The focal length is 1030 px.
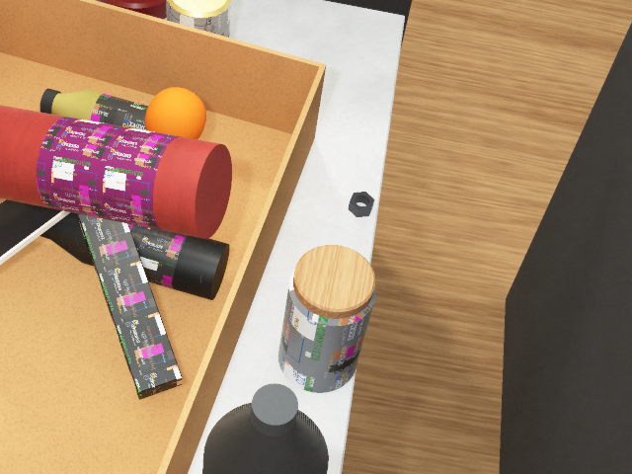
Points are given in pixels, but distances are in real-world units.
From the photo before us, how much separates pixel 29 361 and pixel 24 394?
35 millimetres

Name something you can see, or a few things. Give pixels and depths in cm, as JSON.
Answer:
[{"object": "nut", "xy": [363, 199], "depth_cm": 117.4}, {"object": "box", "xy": [131, 305], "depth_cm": 98.1}, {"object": "jar", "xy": [326, 318], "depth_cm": 92.0}]

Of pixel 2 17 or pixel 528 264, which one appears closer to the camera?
pixel 2 17

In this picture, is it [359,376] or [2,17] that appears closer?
[2,17]

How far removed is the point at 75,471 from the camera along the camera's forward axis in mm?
948

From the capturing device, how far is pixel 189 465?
0.96 meters

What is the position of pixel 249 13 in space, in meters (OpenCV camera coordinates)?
(-0.087, -0.291, 1.351)

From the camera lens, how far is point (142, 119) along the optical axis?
3.762 feet

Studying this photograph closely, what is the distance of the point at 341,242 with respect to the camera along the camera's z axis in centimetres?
114.2

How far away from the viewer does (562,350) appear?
1.40m

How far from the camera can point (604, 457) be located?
1135 millimetres

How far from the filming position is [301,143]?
1.12m

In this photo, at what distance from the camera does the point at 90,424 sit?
0.98m

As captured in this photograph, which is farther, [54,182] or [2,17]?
[2,17]

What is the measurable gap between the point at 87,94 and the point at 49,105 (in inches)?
1.76

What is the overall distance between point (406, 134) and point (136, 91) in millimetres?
941

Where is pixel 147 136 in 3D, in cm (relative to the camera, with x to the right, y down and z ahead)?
(-15.2, -9.1, 94.3)

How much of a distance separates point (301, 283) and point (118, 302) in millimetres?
184
